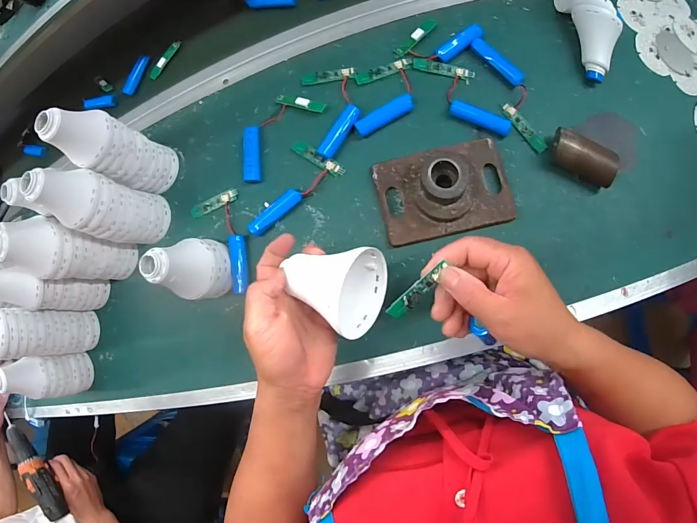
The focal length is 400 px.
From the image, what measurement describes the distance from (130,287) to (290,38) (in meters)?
0.388

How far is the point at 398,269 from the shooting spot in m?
0.401

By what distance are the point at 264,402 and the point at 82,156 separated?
0.968 feet

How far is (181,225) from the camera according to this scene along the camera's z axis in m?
0.459

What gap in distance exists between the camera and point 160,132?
1.556 ft

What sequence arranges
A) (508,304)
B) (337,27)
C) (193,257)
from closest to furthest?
(508,304)
(193,257)
(337,27)

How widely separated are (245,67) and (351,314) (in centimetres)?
34.7

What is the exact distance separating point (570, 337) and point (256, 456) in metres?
0.260

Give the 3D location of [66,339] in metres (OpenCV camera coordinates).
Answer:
(-0.359, 0.100, 0.415)

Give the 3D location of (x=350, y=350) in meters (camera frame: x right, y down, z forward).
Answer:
(0.004, 0.091, 0.407)

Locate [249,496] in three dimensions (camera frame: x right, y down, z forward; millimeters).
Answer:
(-76, 201, 292)

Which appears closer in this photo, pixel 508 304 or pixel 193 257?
pixel 508 304

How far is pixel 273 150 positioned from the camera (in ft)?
1.444

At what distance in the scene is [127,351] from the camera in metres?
0.460

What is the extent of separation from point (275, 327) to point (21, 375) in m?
0.369

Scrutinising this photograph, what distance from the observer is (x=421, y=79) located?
40.6cm

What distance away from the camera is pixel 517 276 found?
0.821ft

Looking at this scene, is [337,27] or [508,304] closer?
[508,304]

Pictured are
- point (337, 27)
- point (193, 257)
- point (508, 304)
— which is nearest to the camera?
point (508, 304)

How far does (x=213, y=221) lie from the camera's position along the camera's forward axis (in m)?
0.450

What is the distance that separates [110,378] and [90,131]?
1.146ft

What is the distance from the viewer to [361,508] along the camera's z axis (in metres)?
0.216
